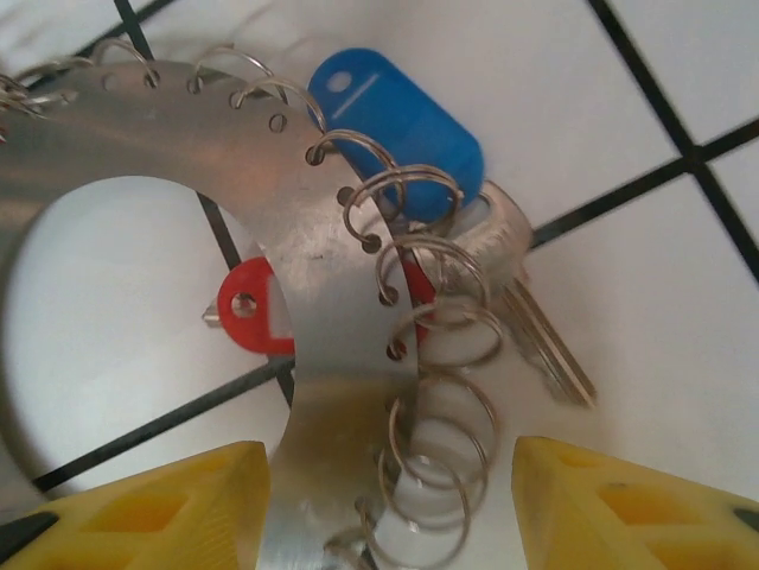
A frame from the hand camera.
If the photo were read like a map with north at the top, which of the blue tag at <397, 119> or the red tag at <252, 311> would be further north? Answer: the blue tag
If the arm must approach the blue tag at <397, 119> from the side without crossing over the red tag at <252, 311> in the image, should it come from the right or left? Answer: right
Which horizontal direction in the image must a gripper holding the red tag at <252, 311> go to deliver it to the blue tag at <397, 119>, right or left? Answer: right
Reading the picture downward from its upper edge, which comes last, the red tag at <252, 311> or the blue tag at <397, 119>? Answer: the red tag
